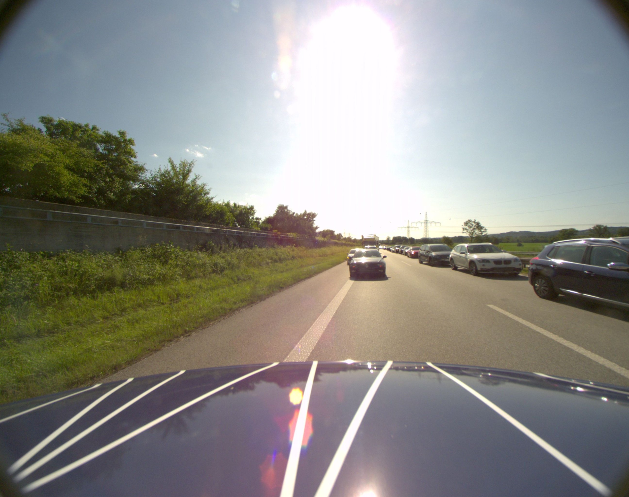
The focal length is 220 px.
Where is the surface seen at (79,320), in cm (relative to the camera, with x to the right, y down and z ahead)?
(-530, 156, 495)

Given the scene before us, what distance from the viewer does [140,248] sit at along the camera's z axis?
827 cm

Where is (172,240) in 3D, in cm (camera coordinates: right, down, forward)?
(-637, -47, 984)

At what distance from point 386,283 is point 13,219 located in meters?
11.7

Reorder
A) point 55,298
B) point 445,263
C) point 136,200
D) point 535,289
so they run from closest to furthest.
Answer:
point 55,298, point 535,289, point 136,200, point 445,263

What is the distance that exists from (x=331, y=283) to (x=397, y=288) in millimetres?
3100

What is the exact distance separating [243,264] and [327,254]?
2137 centimetres

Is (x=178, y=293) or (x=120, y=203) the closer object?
(x=178, y=293)

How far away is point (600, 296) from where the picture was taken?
4.37 metres

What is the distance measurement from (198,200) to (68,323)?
26.8ft

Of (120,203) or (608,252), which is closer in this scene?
(608,252)

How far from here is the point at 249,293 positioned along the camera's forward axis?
8.75m

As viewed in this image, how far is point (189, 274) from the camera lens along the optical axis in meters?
9.04

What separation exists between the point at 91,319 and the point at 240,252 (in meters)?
9.20

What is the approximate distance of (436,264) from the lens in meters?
15.4

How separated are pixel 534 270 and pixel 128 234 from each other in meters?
13.1

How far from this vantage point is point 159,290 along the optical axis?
7328mm

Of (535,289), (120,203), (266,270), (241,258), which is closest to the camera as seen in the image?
(535,289)

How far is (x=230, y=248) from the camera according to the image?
13.6 meters

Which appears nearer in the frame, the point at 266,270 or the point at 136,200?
the point at 136,200

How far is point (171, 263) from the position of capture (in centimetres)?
880

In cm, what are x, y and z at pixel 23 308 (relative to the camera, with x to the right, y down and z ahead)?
(-615, 122, 465)

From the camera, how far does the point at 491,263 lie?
972 cm
